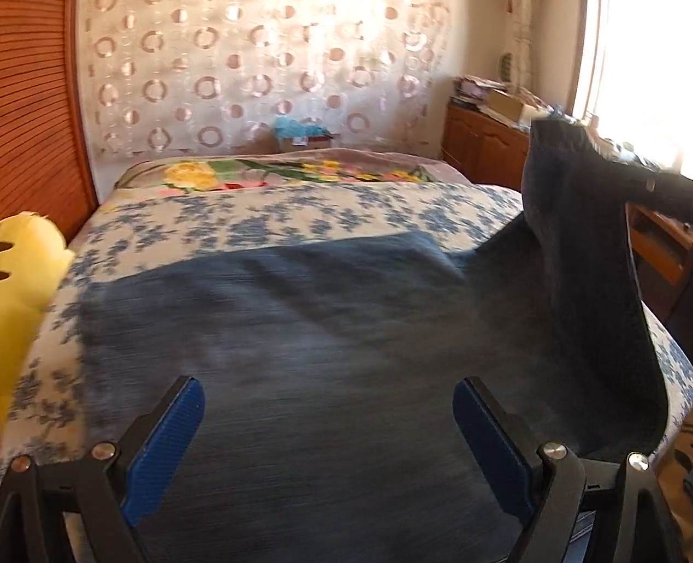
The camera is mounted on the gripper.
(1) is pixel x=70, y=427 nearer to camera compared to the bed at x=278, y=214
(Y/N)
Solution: Y.
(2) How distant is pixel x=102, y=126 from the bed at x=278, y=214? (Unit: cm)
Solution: ~201.2 cm
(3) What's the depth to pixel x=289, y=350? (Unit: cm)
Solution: 18.6 cm, roughly.
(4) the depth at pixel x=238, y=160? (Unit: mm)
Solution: It's 1235 mm away.
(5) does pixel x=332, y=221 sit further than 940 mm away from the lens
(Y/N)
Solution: N.
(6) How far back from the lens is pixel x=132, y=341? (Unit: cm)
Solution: I'd estimate 16.4 cm.
